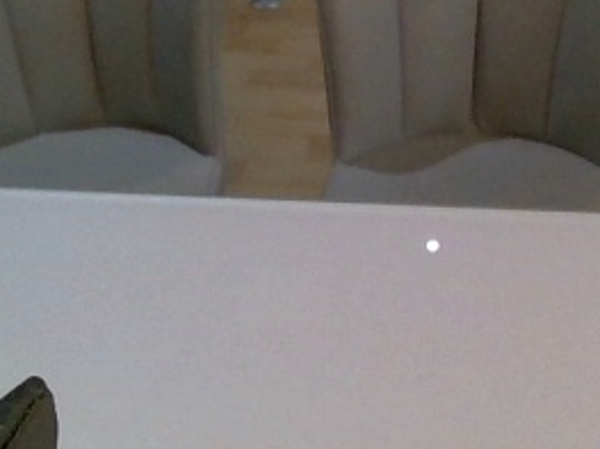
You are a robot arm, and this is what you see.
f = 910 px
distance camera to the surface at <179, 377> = 0.626 metres
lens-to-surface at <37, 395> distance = 0.097 metres
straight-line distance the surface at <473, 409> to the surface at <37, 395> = 0.519 metres
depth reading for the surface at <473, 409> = 0.586 metres
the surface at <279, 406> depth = 0.598 metres
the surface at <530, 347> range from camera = 0.632 metres
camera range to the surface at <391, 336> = 0.651 metres
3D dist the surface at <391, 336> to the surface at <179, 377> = 0.151 metres
